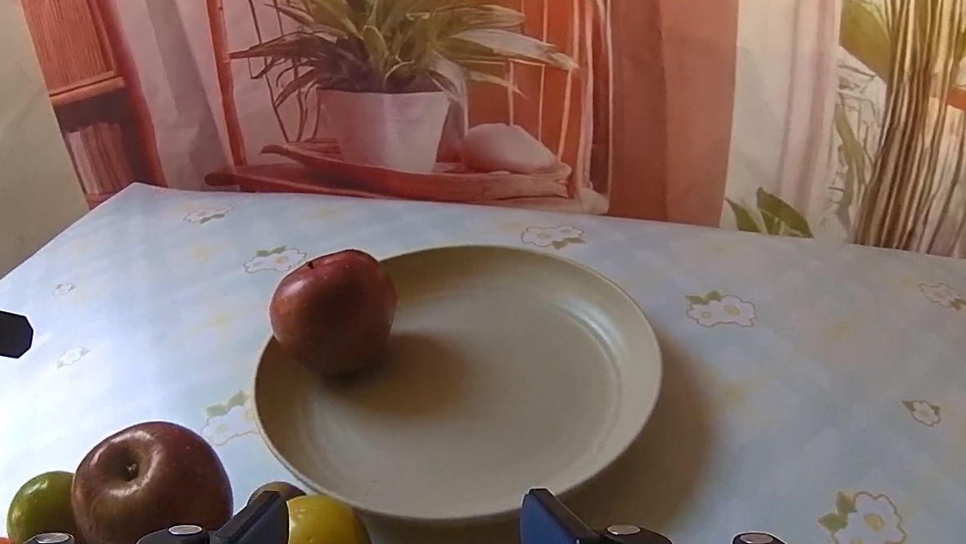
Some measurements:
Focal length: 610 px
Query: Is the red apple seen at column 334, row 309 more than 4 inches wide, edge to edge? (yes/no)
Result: No
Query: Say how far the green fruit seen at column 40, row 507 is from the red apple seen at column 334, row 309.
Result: About 6.5 inches
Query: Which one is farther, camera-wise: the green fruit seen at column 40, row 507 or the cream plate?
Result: The cream plate
